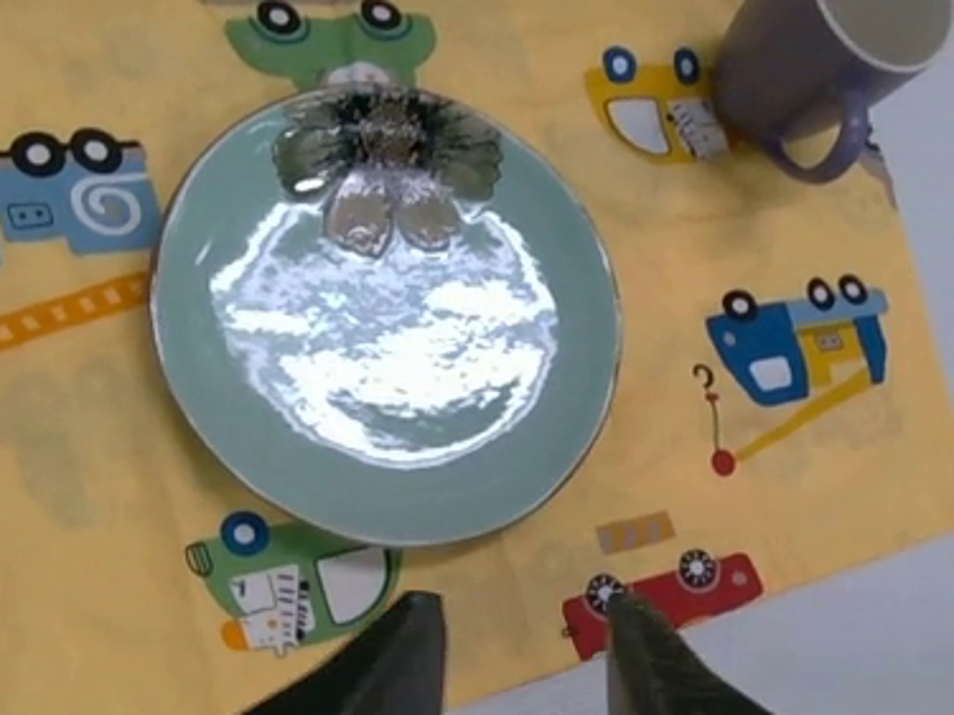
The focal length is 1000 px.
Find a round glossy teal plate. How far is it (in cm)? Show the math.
Position in the image: (385, 309)
Edges: (184, 185), (589, 445)
Size in the image = √((589 − 184)² + (445 − 185)²) = 481 px
Physical size ≈ 19.6 cm
Distance = focal length × physical size / size in the image = 1000 × 19.6 / 481 = 40.7 cm
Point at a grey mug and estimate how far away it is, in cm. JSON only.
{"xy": [792, 62], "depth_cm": 44.8}
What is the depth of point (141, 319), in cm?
39.2
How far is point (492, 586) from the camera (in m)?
0.436
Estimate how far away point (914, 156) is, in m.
0.564
